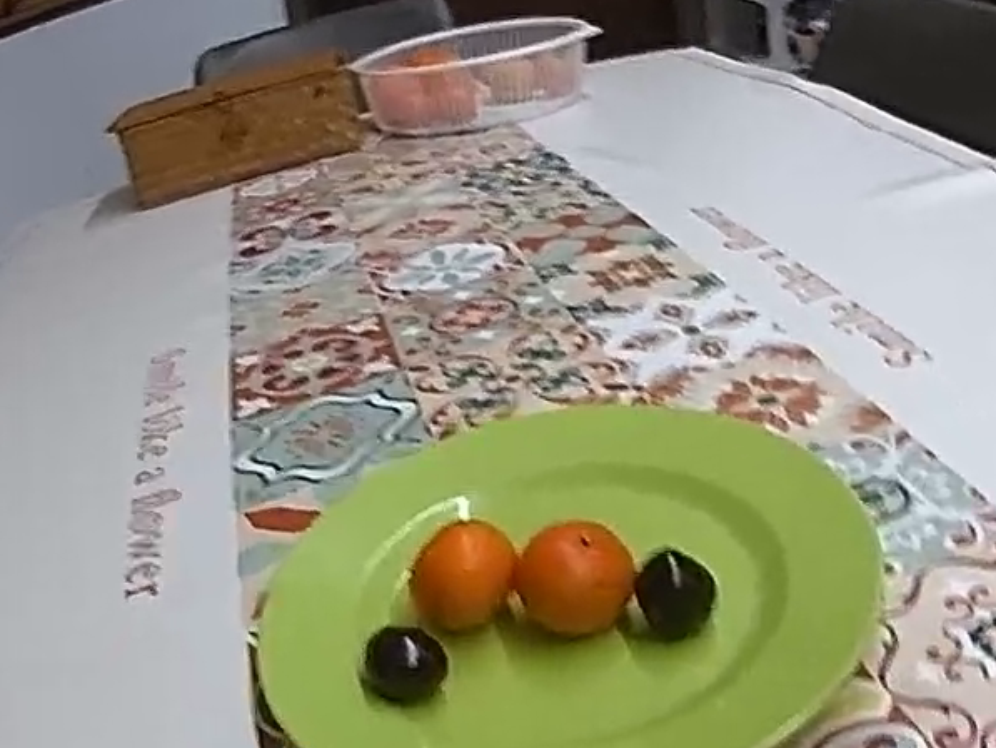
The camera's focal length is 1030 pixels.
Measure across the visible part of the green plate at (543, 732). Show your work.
Real size ~ 21.3 cm
Edge pixels: (261, 678), (880, 554)
Size in the image = sqrt((880 - 261)**2 + (678 - 554)**2) = 631 px
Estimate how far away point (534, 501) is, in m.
0.42
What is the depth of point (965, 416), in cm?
44.5
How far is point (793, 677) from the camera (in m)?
0.30
